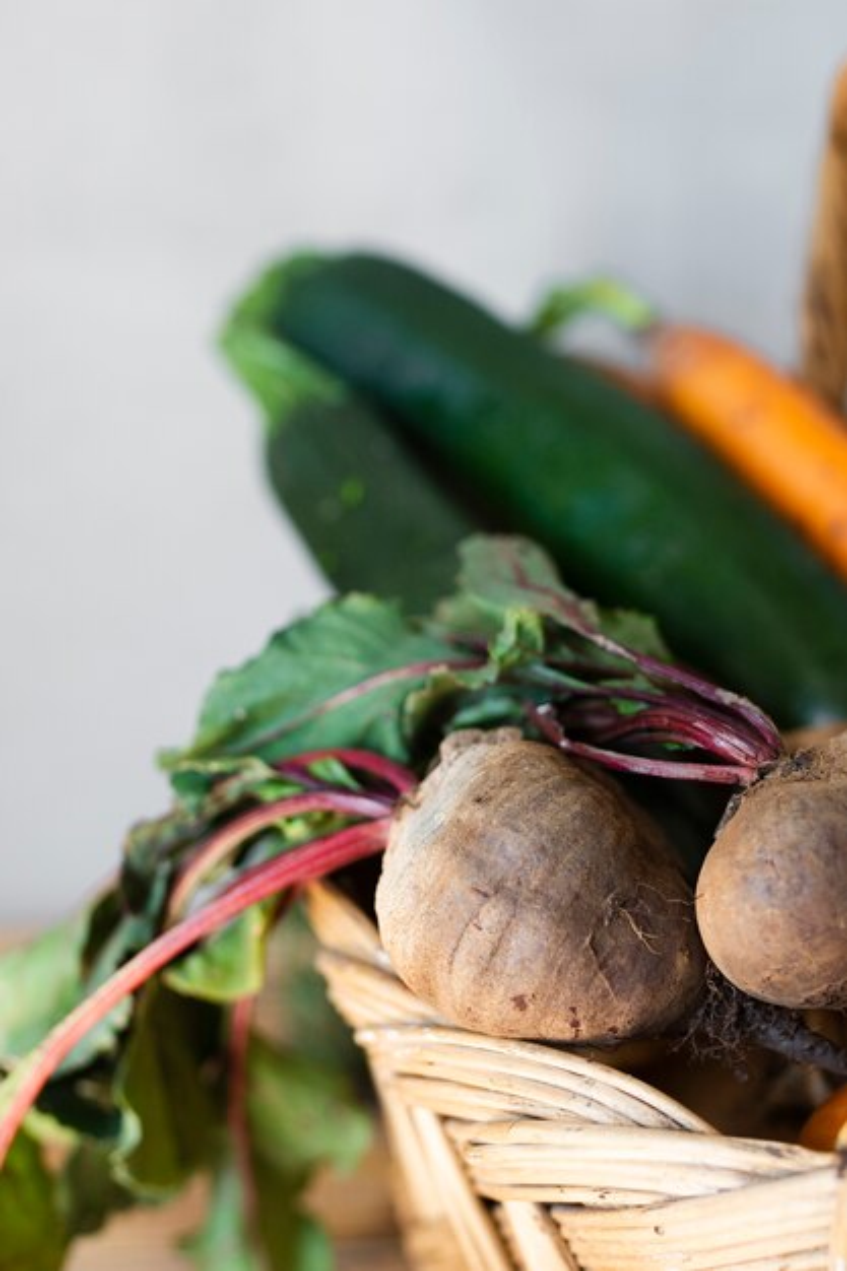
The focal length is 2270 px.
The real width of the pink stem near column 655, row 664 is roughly 0.4 centimetres.
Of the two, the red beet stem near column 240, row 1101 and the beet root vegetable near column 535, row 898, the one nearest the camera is the beet root vegetable.
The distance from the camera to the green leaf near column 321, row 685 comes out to 52.7 centimetres.
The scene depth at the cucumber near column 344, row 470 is 67.2 centimetres.
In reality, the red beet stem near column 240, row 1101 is 0.5 centimetres wide.
